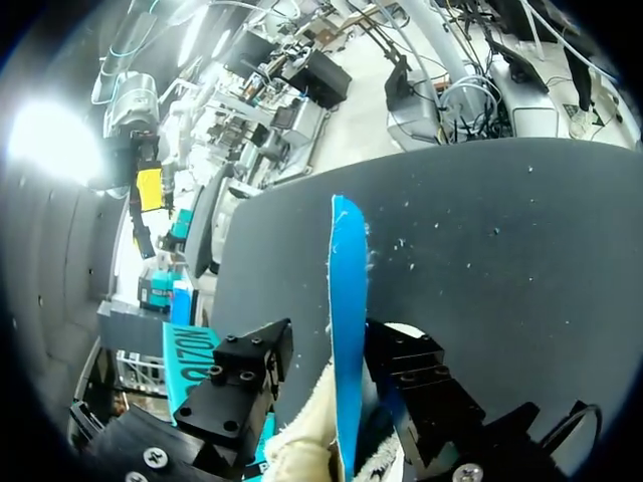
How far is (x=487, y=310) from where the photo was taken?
0.115 metres

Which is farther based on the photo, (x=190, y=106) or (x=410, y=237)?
(x=190, y=106)

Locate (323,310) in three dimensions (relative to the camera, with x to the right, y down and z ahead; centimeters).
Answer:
(-0.5, 7.3, 23.3)

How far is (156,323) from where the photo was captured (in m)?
1.149

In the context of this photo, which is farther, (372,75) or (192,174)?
(192,174)

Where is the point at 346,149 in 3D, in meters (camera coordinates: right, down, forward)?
(0.140, -0.721, 1.452)

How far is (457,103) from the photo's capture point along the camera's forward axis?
23.60 inches

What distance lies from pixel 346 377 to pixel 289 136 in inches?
76.34

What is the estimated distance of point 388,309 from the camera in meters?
0.176

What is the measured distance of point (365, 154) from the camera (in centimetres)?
128.7

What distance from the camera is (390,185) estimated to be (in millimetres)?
208

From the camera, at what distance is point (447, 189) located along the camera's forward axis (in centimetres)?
16.0

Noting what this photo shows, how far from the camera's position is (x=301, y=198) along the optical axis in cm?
32.7

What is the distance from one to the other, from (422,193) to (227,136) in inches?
151.37

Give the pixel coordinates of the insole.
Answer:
(347, 267)

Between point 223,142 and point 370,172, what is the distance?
148.57 inches

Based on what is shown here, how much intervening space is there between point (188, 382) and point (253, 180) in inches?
113.35

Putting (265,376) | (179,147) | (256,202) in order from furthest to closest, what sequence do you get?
(179,147) > (256,202) > (265,376)
